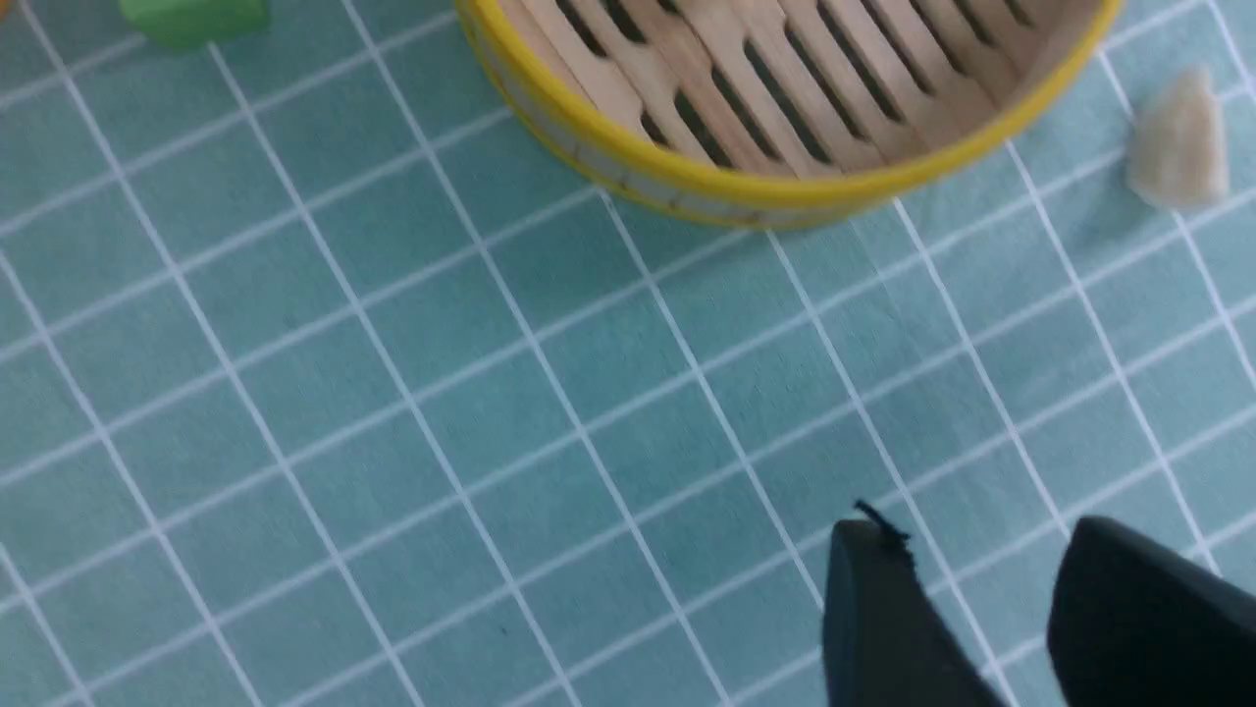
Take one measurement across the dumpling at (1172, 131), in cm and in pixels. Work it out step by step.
Physical size ~ 5.1 cm
Opposite edges: (1168, 80), (1180, 212)
Size in the image = sqrt((1180 - 1168)**2 + (212 - 80)**2) = 133 px
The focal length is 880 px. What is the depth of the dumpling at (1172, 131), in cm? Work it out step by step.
Depth = focal length * physical size / size in the image = 880 * 5.1 / 133 = 33.7 cm
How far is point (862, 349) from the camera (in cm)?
33.3
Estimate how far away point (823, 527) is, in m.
0.334
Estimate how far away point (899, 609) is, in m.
0.094
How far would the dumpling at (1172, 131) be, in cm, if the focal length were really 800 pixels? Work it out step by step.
Depth = focal length * physical size / size in the image = 800 * 5.1 / 133 = 30.7 cm
